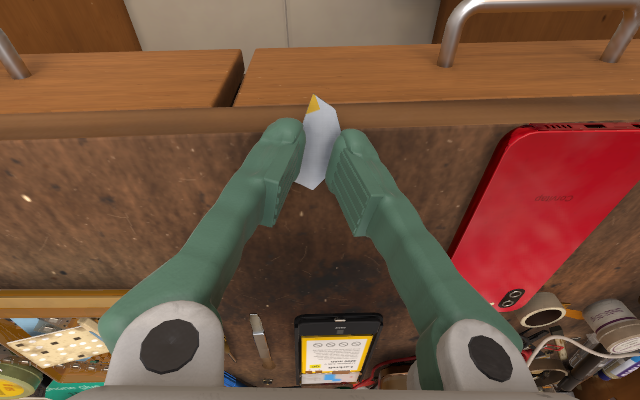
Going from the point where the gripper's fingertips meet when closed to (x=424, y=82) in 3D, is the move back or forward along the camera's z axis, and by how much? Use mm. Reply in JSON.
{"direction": "forward", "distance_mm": 38}

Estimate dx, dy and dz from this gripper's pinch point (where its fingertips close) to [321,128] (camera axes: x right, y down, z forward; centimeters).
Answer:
(0.3, -0.9, -0.7)

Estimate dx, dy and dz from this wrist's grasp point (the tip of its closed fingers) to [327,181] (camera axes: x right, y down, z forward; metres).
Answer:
(0.005, 0.013, 0.001)

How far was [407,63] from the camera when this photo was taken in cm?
19.8

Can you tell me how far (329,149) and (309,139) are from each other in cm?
1.1

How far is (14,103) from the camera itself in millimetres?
156

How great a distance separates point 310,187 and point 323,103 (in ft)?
0.144

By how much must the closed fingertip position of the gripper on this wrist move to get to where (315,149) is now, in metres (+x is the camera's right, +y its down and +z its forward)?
(0.000, -0.002, 0.000)

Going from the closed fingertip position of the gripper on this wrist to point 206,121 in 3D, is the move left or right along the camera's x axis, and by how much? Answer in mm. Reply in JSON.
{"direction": "left", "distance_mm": 50}

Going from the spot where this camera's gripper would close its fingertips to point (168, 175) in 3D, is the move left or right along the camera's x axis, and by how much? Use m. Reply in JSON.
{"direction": "left", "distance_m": 0.070}

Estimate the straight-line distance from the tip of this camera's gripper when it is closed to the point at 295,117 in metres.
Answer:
0.020

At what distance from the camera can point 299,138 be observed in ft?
0.387

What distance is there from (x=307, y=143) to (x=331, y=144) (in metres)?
0.011

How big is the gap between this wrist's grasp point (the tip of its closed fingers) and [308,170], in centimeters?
1.1

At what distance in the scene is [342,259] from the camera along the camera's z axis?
19.1cm

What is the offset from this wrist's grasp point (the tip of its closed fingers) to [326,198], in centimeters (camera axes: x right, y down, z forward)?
(0.5, 2.0, 2.1)

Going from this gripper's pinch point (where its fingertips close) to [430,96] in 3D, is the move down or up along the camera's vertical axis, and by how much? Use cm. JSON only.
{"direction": "up", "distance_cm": 3.3}

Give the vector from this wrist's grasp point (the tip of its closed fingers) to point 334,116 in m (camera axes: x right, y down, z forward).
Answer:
(0.008, -0.014, -0.010)

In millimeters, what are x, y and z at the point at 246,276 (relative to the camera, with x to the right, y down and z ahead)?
(-49, 51, 198)

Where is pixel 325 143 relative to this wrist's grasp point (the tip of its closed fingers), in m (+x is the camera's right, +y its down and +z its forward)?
(0.004, -0.004, -0.001)
